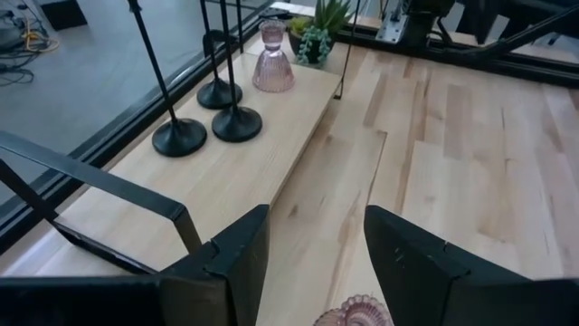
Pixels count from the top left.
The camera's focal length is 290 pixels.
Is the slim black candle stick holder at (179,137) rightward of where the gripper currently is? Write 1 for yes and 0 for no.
0
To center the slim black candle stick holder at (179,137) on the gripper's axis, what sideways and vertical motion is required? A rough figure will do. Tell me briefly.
Shift 0.16 m to the left and 0.04 m down.
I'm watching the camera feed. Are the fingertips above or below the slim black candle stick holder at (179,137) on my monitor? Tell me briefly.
In the image, the fingertips are below the slim black candle stick holder at (179,137).
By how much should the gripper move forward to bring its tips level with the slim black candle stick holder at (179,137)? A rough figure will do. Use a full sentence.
The axial distance from the jaws to the slim black candle stick holder at (179,137) is 0.27 m.
